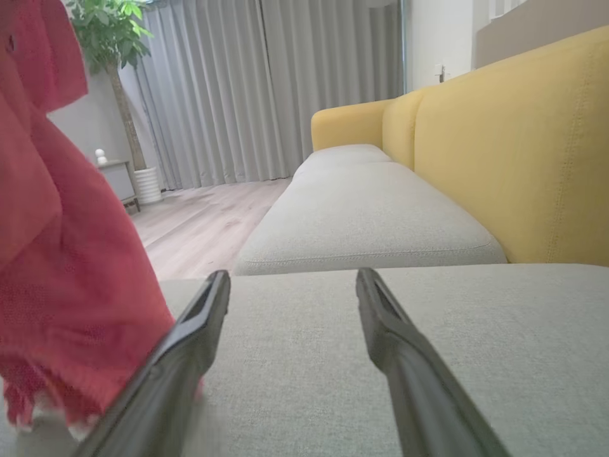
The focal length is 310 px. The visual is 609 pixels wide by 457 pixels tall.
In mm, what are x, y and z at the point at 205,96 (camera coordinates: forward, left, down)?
(3732, 1161, -1543)

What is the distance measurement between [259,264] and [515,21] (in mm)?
1331

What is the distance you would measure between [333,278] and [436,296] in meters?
0.138

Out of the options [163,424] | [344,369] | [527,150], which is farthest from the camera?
[527,150]

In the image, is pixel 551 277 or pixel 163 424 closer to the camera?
pixel 163 424

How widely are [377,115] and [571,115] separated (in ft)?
7.746

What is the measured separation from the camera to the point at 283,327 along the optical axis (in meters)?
0.326

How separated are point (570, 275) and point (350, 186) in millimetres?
713

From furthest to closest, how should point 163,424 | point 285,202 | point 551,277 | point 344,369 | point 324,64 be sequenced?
point 324,64, point 285,202, point 551,277, point 344,369, point 163,424

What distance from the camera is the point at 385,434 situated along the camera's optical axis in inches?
8.05

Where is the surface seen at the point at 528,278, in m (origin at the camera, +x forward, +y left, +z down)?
(0.391, -0.276, 0.063)

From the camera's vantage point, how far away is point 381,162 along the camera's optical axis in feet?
5.087

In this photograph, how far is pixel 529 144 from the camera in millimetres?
581

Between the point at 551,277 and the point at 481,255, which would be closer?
the point at 551,277

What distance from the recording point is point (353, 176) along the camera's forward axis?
4.092ft

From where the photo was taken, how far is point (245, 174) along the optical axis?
3960 millimetres

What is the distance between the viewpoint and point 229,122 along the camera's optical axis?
379.0 centimetres

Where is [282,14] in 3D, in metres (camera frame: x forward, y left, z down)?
(3.413, 0.233, -2.237)

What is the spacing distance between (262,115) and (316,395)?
3.807m

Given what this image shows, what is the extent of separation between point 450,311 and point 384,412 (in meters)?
0.154

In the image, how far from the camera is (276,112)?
3698 millimetres

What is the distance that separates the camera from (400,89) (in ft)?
11.503

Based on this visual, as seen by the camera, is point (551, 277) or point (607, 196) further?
point (607, 196)
